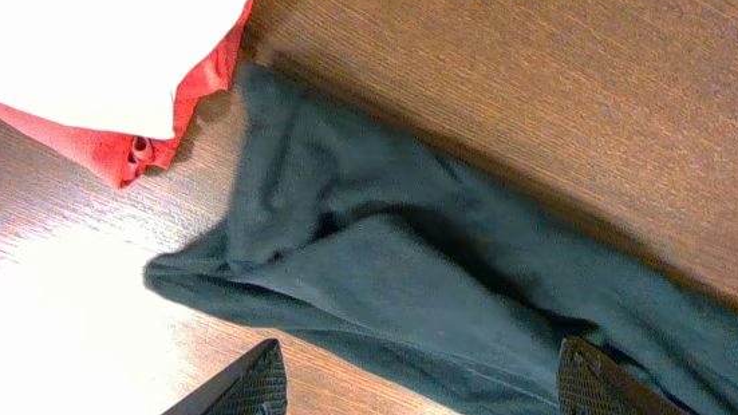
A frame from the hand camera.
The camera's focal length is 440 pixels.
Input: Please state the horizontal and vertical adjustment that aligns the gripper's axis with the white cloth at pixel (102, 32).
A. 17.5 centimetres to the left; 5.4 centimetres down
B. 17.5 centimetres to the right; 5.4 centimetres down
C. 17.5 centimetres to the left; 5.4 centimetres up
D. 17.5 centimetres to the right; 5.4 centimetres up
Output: C. 17.5 centimetres to the left; 5.4 centimetres up
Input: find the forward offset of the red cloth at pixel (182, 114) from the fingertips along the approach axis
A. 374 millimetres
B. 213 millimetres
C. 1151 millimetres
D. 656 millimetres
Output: B. 213 millimetres
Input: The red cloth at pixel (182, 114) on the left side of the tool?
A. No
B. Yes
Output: B. Yes
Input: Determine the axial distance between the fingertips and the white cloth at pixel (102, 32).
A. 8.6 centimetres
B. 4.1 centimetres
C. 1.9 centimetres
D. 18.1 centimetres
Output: D. 18.1 centimetres
